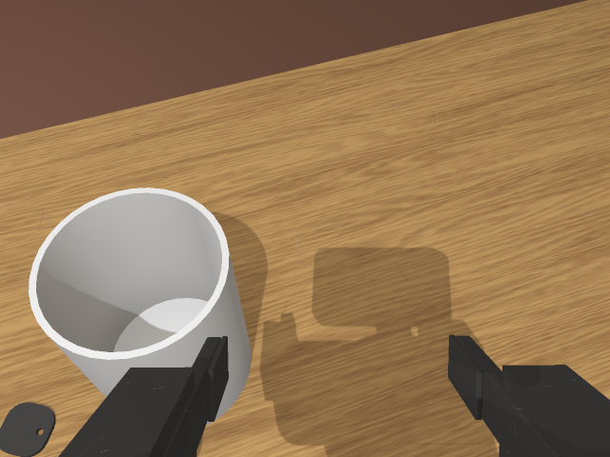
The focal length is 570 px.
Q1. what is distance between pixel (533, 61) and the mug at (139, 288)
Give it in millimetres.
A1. ~369 mm.

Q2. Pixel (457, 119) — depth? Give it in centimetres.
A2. ~44.3 cm.

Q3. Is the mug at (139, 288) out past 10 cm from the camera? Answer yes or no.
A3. Yes.

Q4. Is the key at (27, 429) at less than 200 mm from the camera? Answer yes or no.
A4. No.

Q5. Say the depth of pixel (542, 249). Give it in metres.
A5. ~0.376 m.

